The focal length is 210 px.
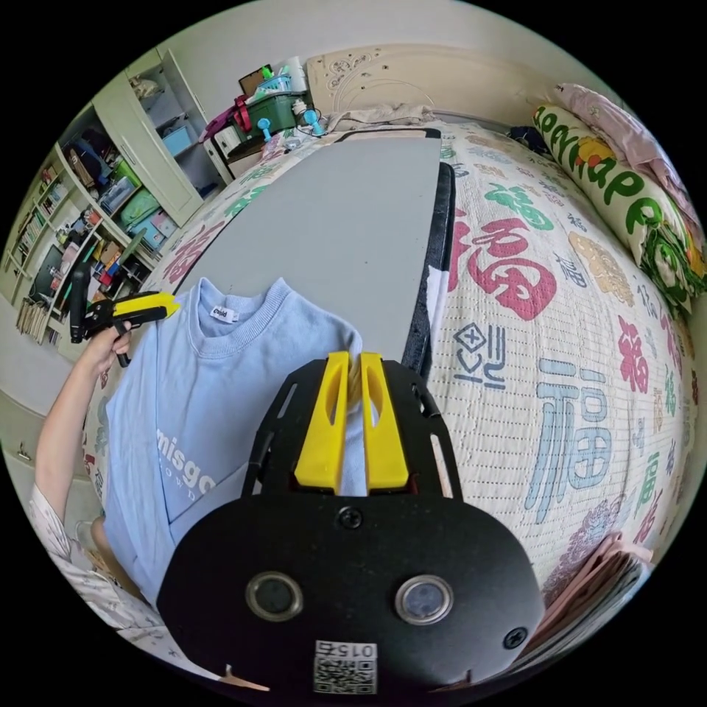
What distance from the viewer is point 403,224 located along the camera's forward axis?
10.68 inches

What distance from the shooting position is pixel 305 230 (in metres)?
0.31

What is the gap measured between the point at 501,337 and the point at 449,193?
0.31 meters

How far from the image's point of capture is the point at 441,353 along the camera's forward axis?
0.669 feet

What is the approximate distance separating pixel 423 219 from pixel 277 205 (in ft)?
1.11

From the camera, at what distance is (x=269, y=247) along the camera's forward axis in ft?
1.03

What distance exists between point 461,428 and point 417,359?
0.261 ft

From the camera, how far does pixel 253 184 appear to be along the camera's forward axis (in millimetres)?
556

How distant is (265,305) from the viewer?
23.9 centimetres

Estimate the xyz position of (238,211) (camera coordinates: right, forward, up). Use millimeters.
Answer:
(-319, 456, 417)

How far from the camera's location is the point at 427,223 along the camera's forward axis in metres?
0.27

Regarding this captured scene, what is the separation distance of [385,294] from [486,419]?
17.0cm

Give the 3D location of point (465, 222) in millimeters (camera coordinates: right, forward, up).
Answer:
(188, 269, 223)

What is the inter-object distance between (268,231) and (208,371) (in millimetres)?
284

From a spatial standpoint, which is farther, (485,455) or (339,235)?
(339,235)

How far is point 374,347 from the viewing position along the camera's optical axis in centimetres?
20.6

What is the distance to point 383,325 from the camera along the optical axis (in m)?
0.21

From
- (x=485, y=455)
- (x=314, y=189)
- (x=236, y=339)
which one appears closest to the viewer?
(x=485, y=455)

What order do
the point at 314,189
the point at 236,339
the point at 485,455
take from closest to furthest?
the point at 485,455
the point at 236,339
the point at 314,189

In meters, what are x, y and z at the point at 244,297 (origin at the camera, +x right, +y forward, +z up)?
(-0.156, 0.276, 0.090)

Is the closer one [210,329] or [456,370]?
[456,370]

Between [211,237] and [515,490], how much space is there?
77.2cm
